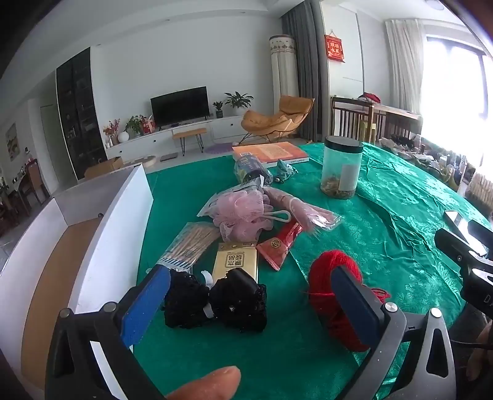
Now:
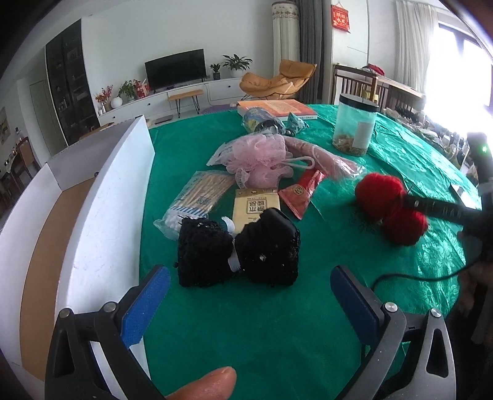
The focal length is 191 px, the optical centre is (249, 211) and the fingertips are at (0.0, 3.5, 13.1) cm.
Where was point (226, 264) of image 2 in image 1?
[202, 312]
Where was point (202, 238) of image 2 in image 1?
[182, 289]
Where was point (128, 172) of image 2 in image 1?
[128, 218]
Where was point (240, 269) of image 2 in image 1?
[213, 316]
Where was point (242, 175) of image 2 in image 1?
[224, 229]
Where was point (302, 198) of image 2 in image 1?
[279, 251]
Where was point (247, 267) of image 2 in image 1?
[220, 315]
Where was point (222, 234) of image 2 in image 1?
[198, 287]
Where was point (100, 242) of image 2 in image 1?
[100, 288]
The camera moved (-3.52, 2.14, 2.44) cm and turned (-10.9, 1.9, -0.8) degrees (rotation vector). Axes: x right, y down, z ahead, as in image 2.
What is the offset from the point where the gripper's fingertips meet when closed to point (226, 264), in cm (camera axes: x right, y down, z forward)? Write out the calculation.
Match in image 1: (202, 312)
Lens distortion: too large to triangulate
Estimated depth ≈ 16.2 cm
Right of the camera ≈ -2.0 cm
Down from the camera ≈ 4.7 cm
From the fingertips = (right, down, depth) - fingertips = (-2.0, 4.7, 16.2) - (0.0, 3.5, 13.1) = (-2.0, 1.2, 3.1) cm
Between the fingers? no
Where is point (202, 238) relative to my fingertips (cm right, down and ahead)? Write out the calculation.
Match in image 1: (182, 289)
Lens distortion: too large to triangulate
Estimated depth ≈ 15.9 cm
Right of the camera = (x - centre x) * depth / focal length = (202 - 249) * 15.9 / 191 = -3.9 cm
Down from the camera = (y - centre y) * depth / focal length = (238 - 211) * 15.9 / 191 = 2.2 cm
From the fingertips = (right, down, depth) - fingertips = (-3.9, 2.2, 15.9) - (0.0, 3.5, 13.1) = (-3.9, -1.3, 2.8) cm
Between the fingers? no
